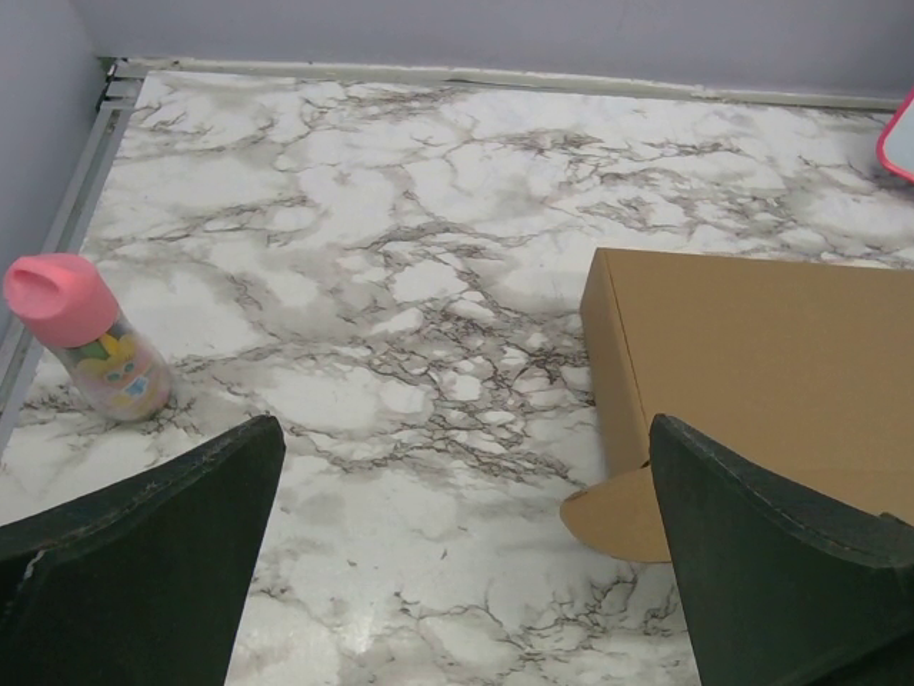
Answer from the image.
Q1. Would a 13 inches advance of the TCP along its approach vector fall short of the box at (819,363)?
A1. no

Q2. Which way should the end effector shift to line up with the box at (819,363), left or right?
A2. right

